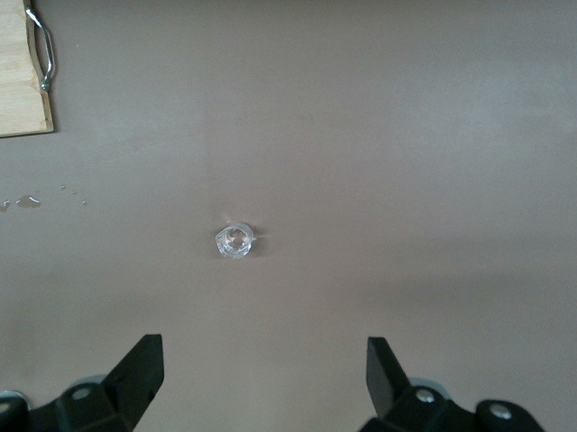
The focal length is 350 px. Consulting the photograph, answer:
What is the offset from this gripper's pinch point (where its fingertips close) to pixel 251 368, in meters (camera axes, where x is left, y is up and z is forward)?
(0.056, -0.201, 0.435)

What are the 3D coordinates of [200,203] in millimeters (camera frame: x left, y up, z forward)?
(144, 22, 559)

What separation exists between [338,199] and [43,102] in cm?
47.5

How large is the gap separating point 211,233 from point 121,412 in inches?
18.22

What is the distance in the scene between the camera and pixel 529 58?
522 mm

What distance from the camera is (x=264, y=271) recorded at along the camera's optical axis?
0.574m

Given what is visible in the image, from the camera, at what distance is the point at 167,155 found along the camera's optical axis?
1.800 feet

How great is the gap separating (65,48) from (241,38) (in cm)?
26.9

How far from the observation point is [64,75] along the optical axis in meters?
0.533

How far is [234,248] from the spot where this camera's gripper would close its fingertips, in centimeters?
41.1

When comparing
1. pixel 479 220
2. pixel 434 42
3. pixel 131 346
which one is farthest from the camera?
pixel 131 346

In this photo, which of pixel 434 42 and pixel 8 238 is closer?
pixel 434 42

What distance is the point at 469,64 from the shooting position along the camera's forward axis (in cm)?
52.4

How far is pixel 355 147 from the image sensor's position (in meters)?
0.544

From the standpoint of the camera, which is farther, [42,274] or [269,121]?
[42,274]

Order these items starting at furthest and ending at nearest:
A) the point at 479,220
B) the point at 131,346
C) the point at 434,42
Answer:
1. the point at 131,346
2. the point at 479,220
3. the point at 434,42

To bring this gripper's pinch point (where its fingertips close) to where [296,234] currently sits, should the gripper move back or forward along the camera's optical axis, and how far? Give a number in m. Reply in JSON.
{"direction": "forward", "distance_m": 0.401}

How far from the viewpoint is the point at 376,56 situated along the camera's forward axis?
0.524m

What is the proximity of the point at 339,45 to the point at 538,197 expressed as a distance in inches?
15.59

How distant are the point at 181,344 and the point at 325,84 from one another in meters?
0.488

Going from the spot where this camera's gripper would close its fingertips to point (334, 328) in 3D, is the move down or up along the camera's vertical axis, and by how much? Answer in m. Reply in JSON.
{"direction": "down", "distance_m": 0.128}

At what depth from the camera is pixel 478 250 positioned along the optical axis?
22.26 inches

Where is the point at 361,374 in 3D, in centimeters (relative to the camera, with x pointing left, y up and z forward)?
(-12.1, -27.2, 59.9)

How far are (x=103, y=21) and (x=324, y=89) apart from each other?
13.74 inches

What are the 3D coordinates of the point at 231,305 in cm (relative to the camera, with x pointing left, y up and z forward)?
(9.9, -14.7, 58.3)

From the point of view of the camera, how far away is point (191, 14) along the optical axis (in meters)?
0.519

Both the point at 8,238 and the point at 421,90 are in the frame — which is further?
the point at 8,238
